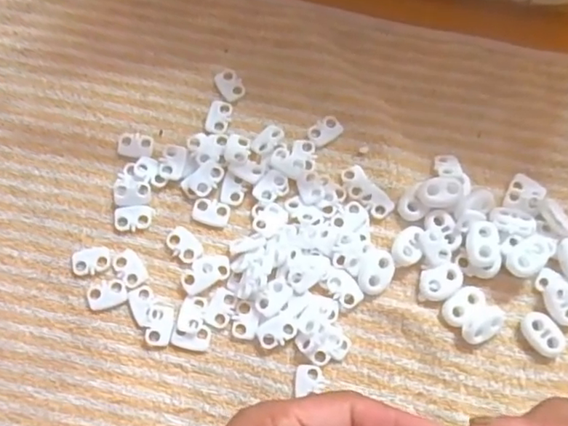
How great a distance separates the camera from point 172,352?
27.0 cm

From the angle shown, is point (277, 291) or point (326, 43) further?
point (326, 43)

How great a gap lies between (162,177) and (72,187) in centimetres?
4.7

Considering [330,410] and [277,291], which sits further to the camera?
[277,291]

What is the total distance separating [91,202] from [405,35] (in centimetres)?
19.6

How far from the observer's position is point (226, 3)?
1.061ft

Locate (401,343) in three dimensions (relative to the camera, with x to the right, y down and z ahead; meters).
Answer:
(0.057, 0.063, 0.278)

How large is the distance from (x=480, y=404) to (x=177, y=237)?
0.545ft

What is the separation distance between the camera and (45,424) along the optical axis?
0.259 meters

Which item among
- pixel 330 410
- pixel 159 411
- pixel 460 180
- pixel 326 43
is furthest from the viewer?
pixel 326 43

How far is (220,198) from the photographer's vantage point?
0.290m

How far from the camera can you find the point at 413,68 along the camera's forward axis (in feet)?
1.058

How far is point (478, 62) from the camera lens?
0.323 metres

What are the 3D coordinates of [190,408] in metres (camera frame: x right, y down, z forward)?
(-0.043, 0.091, 0.264)

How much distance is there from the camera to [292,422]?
8.65 inches

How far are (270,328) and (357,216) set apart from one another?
0.071 m

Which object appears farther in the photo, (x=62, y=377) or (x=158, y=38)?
(x=158, y=38)

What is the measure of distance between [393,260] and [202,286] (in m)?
0.094

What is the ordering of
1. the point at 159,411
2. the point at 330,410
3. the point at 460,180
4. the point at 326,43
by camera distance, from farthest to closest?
1. the point at 326,43
2. the point at 460,180
3. the point at 159,411
4. the point at 330,410

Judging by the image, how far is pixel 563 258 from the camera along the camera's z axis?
286 mm

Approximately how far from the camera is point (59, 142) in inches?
11.73

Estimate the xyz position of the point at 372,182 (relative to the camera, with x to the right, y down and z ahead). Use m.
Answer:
(0.045, -0.016, 0.297)

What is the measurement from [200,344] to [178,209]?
0.069 m
